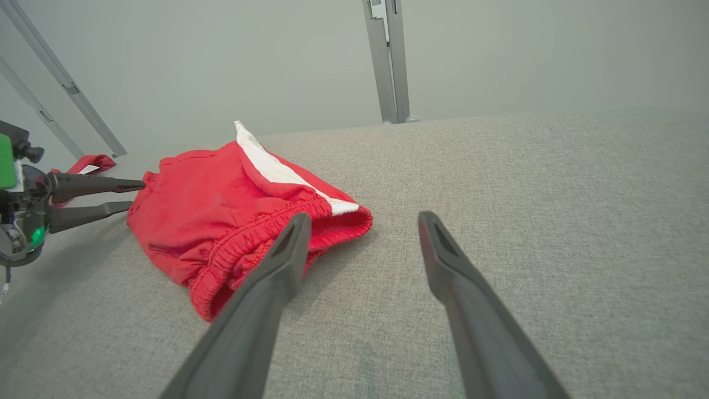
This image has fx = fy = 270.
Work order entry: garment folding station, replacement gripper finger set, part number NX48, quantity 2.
> Give me the range from the camera to the elastic waistband at 260,233. Use centimetres. Number only.
16.9
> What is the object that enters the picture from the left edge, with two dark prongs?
A robotic gripper.
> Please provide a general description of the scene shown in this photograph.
A crumpled red garment with a white stripe lies on a grey, fabric-like surface, and a robotic gripper at the left is close to its edge. Two dark gripper fingers extend into view from the bottom of the picture. Behind the surface are pale panels and metal posts.
> Work out how far the metal post at 383,61 is from the camera's viewpoint. Use centimetres. Number only.
59.0
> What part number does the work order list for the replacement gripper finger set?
The work order lists part number NX48.
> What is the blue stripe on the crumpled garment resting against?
The stripe is white, not blue.
> distance from camera to the spot at pixel 614,83? Use centimetres. Number only.
51.0
